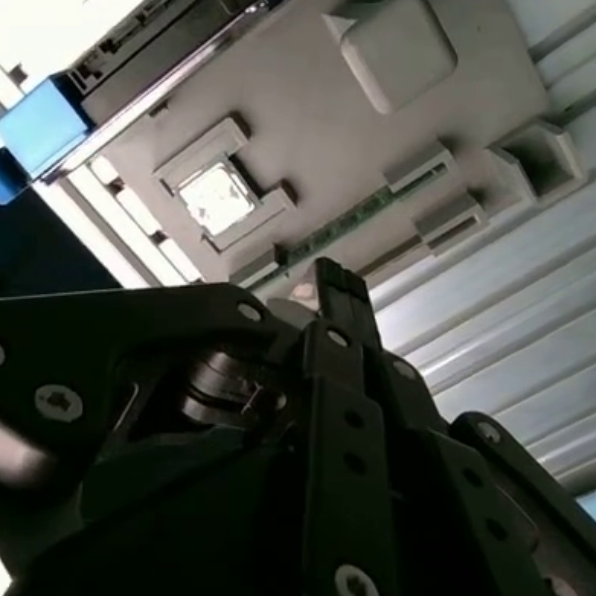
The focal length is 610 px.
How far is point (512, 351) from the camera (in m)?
0.404
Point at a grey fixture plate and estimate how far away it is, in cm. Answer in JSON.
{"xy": [322, 142], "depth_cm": 33.2}
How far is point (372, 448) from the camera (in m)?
0.091
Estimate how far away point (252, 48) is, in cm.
30.8
